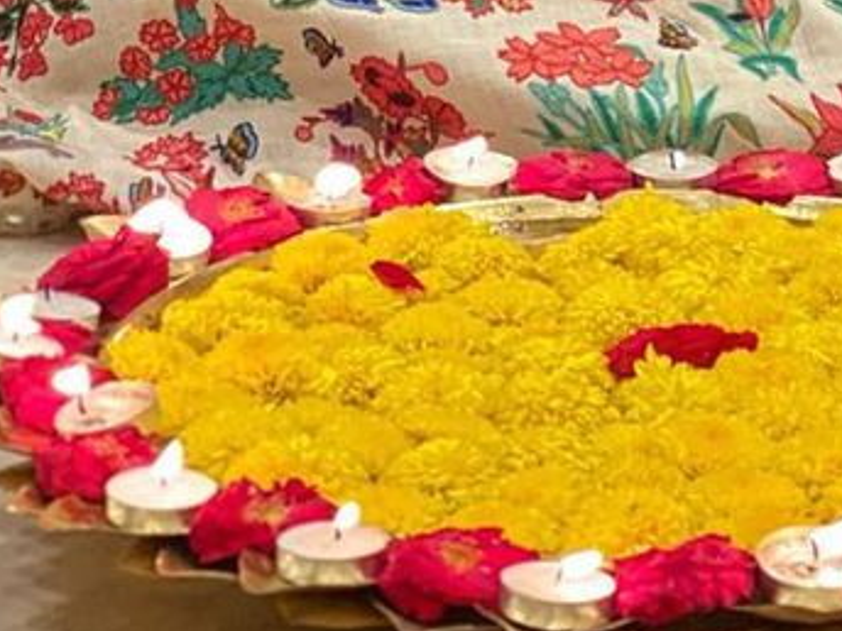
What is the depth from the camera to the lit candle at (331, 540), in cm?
191.6
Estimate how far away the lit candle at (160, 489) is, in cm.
195.0
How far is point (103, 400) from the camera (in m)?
2.025
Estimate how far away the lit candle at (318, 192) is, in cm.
223.5
